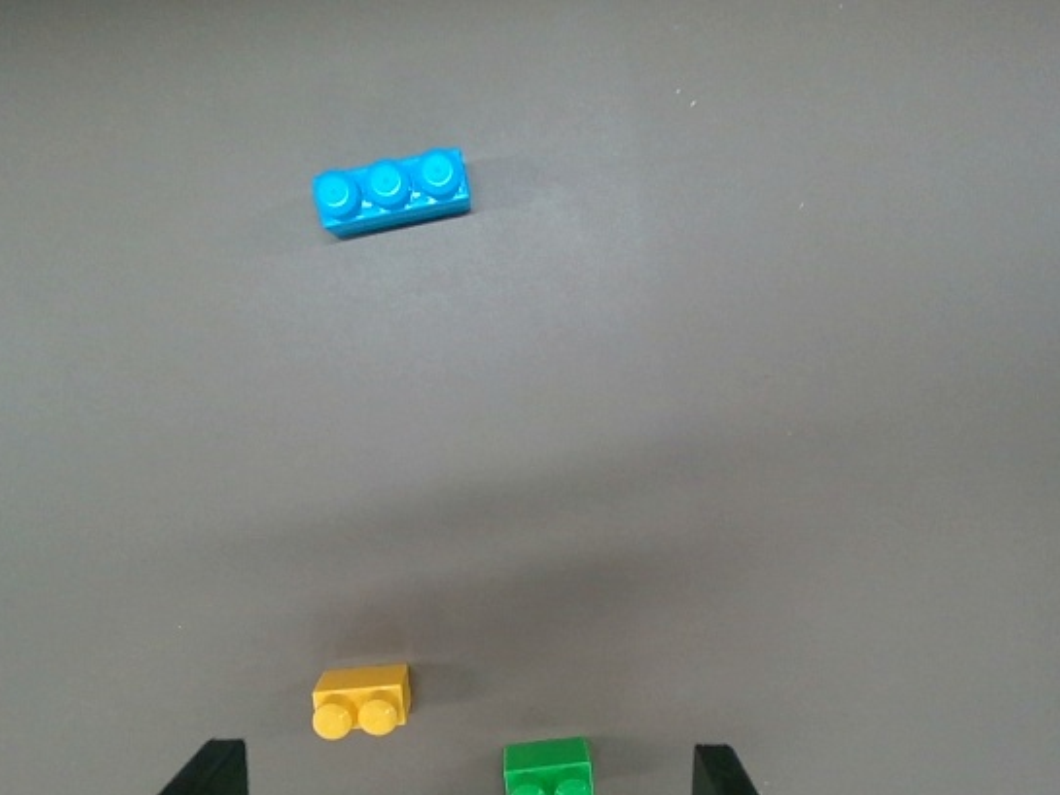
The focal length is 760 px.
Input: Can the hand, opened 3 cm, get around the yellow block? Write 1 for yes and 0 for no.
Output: 0
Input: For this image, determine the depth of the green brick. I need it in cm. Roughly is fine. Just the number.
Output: 54
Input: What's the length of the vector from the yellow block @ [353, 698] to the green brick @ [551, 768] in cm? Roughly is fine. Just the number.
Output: 15
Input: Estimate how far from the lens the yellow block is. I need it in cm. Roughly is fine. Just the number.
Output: 52
